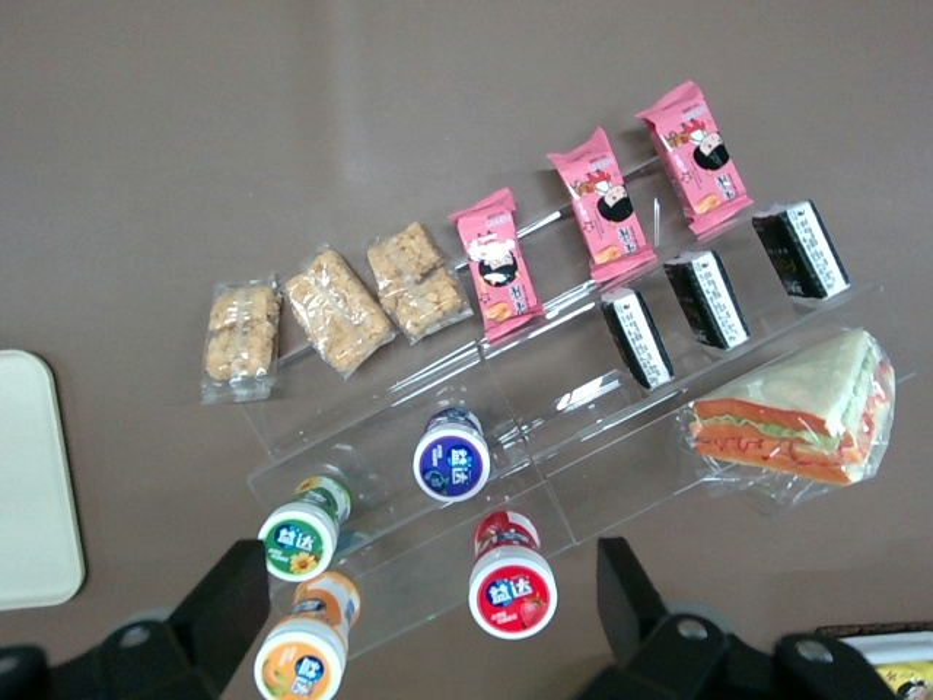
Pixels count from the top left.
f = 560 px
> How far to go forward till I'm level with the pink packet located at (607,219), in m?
Approximately 0.351 m.
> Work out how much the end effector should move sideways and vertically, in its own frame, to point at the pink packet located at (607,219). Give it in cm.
12.4 cm right, 12.3 cm up.
